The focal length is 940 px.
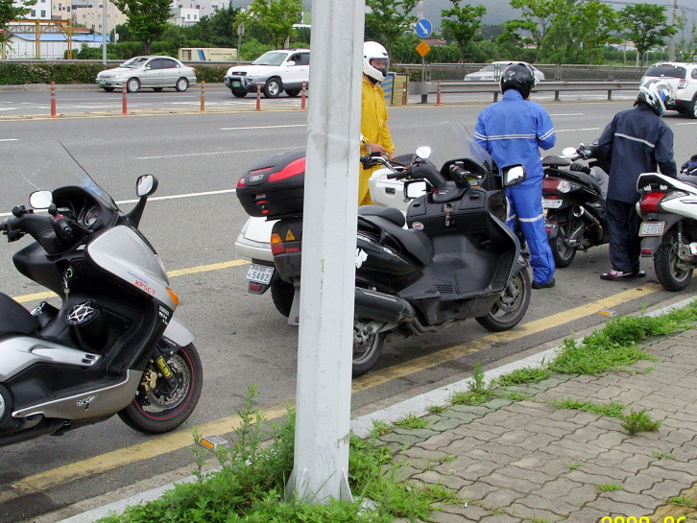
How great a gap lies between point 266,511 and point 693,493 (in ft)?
5.82

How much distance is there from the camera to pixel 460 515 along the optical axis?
143 inches

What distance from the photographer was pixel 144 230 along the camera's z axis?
359 inches

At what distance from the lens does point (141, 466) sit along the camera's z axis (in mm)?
4334

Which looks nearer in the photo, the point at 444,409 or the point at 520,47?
the point at 444,409

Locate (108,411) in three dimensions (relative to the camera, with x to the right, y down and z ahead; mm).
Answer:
(-1089, 680, 4273)

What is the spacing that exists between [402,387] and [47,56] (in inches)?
2979

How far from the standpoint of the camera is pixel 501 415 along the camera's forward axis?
4.79 m

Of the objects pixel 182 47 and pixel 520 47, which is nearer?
pixel 520 47

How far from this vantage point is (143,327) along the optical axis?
4368 millimetres

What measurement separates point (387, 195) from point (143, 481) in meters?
4.61

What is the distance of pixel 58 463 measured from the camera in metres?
4.38

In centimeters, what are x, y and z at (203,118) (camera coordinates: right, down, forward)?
(-345, -340, 2211)

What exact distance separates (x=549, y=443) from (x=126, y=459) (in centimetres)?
198

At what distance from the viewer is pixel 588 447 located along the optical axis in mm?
4352

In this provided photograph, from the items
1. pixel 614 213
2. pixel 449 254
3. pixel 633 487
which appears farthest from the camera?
pixel 614 213

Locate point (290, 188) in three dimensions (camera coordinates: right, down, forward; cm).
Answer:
(-32, -40, 510)

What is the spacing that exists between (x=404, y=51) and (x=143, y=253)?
48.6 meters

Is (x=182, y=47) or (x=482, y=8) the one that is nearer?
(x=482, y=8)

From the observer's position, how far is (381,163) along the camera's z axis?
5.79m

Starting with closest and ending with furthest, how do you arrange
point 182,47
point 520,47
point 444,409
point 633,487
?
point 633,487, point 444,409, point 520,47, point 182,47

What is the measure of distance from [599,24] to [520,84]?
50.6 m

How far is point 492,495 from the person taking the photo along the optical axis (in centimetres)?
382
